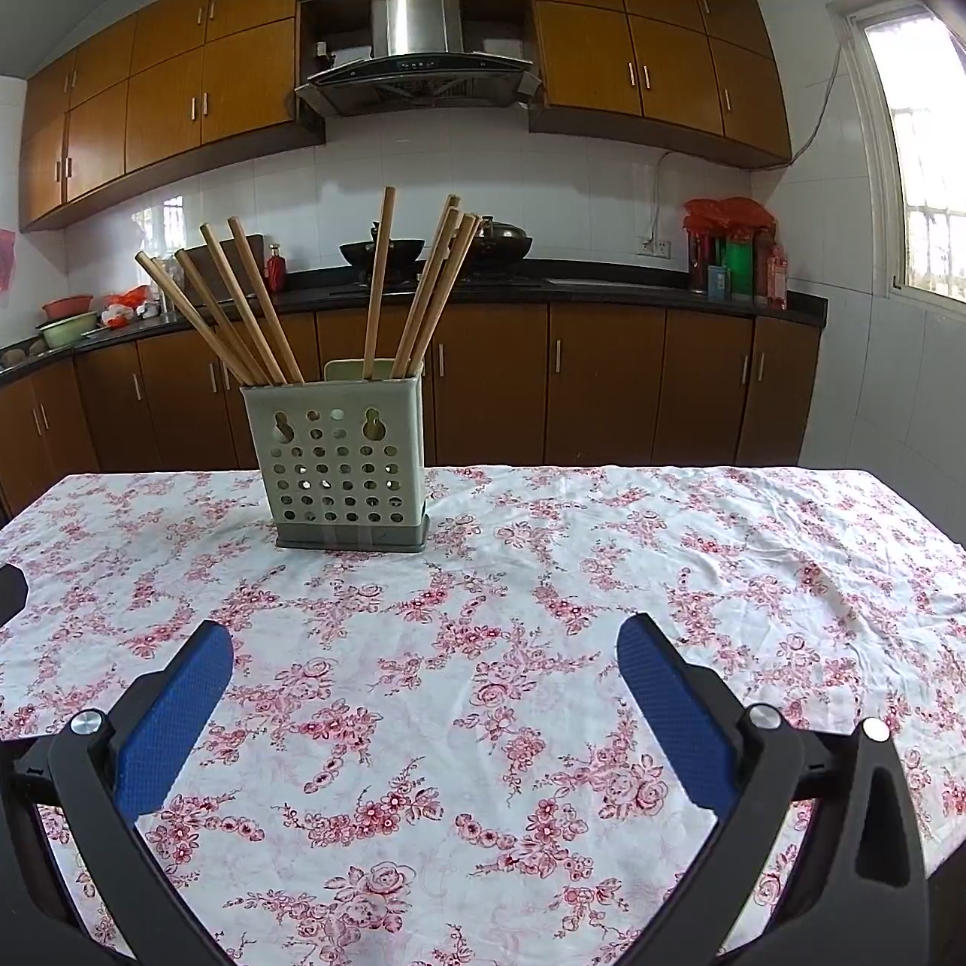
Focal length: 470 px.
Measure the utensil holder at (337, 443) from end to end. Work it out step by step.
Physical span ≈ 15.2 cm
Opposite edges: (330, 362), (339, 549)
Span in the image = √((339 − 330)² + (549 − 362)²) = 187 px
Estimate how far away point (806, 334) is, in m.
1.247
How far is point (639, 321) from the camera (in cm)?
133.0
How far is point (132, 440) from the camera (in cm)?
164.1
